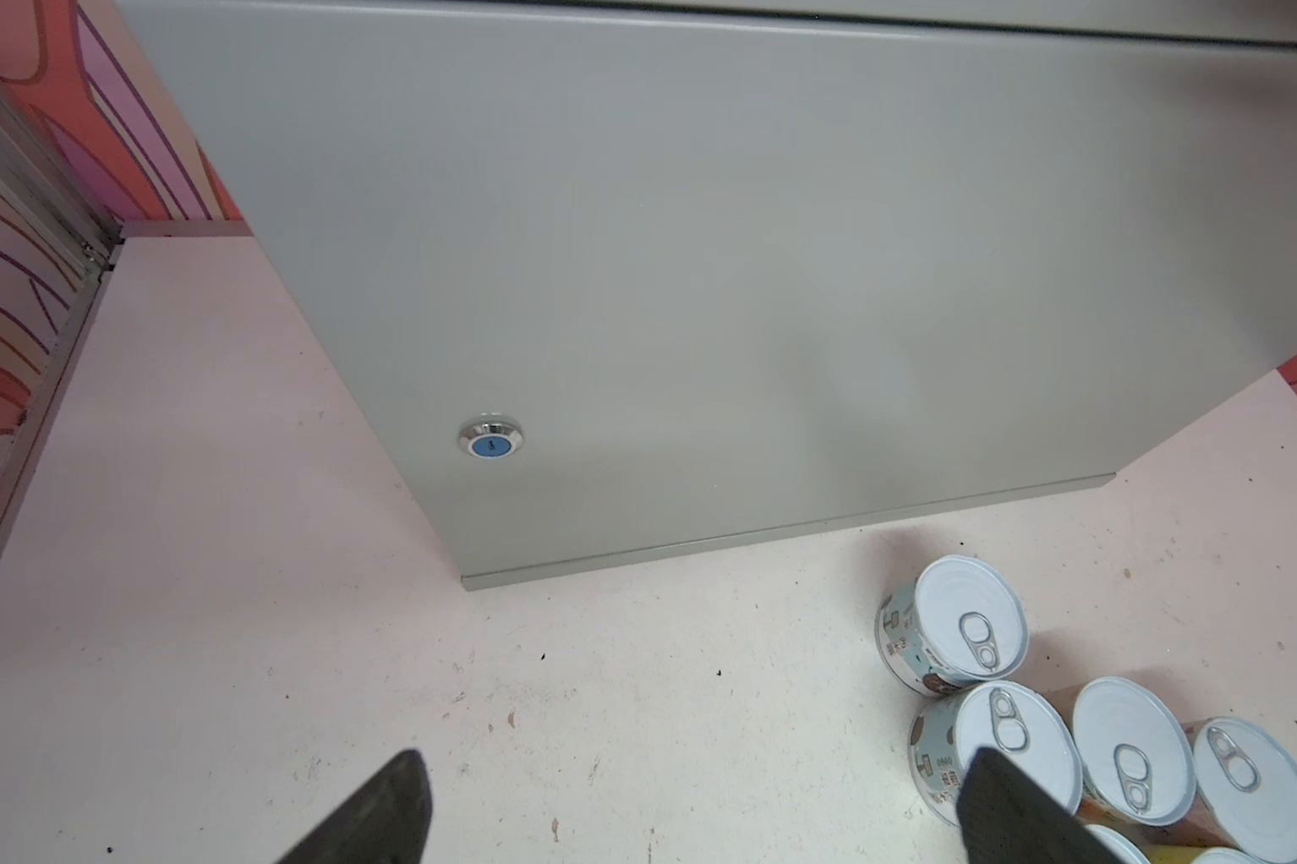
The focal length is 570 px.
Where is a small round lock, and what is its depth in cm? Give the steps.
Position in the image: (489, 438)
Edges: (459, 438), (523, 438)
Apparent size = 523 - 459 = 64 px
True size ≈ 2.6 cm
Depth = focal length × true size / apparent size = 570 × 2.6 / 64 = 23.2 cm
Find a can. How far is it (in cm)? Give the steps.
Position in the image: (952, 625)
Edges: (897, 676), (1009, 588)
Apparent size = √((1009 - 897)² + (676 - 588)²) = 142 px
True size ≈ 9.1 cm
Depth = focal length × true size / apparent size = 570 × 9.1 / 142 = 36.5 cm
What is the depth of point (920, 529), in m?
0.456
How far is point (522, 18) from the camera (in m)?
0.119
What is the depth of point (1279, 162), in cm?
20.6
